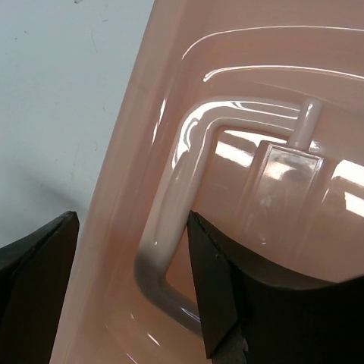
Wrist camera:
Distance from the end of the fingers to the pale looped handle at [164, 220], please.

0.016 m.

